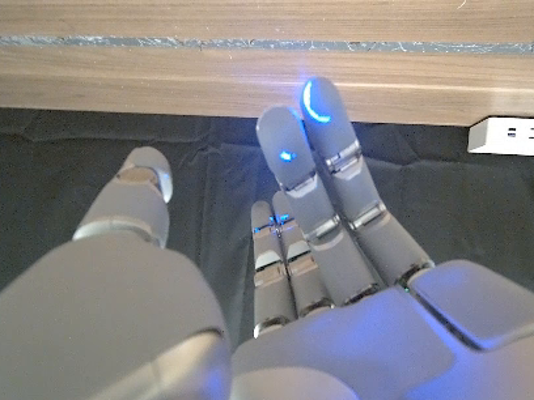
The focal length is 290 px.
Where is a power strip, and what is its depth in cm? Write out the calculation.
Location: (512, 136)
Edge pixels: (519, 155), (521, 118)
Apparent size = √((521 - 519)² + (155 - 118)²) = 37 px
Real size ≈ 6.4 cm
Distance = focal length × real size / apparent size = 290 × 6.4 / 37 = 50.2 cm
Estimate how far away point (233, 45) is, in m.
0.32
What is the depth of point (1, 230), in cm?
63.9
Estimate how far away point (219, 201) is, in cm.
59.6
